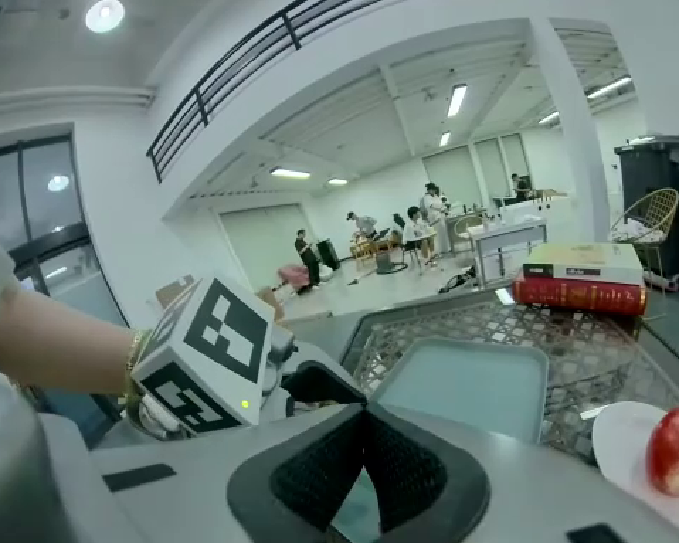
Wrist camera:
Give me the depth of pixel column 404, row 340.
0.46 m
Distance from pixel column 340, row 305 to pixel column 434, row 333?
3.13 m
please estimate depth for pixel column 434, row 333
0.43 m
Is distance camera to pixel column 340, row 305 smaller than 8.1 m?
Yes
